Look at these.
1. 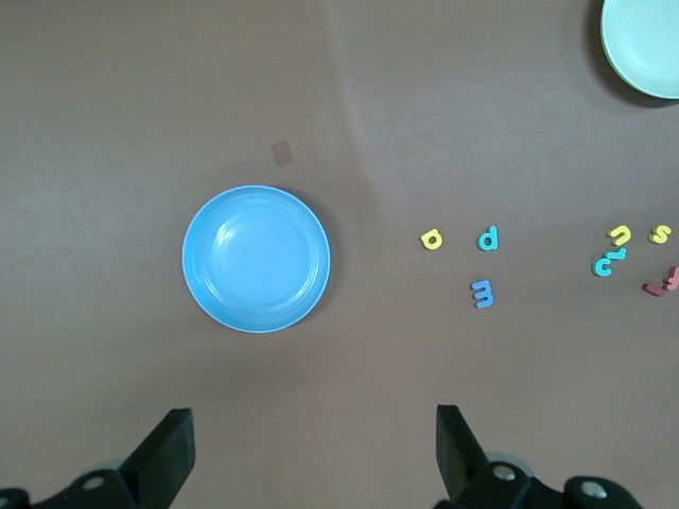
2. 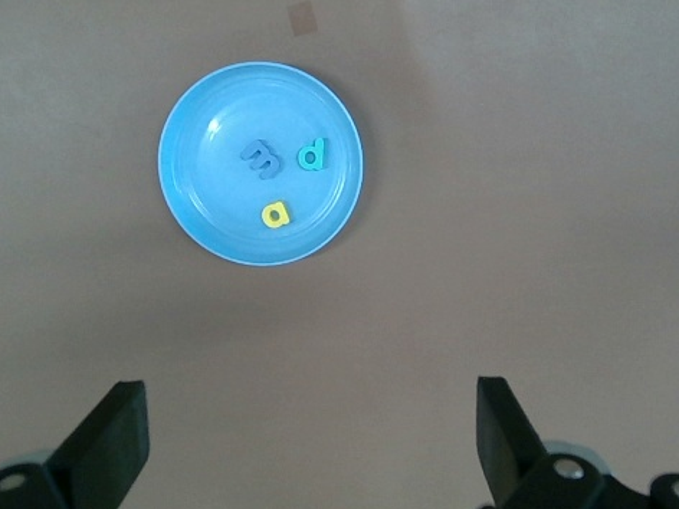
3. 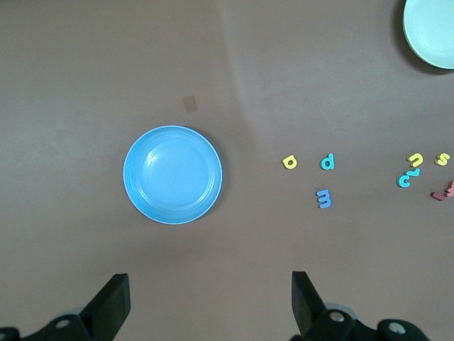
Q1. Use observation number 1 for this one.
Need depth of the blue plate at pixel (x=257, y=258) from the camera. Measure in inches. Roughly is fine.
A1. around 22 inches

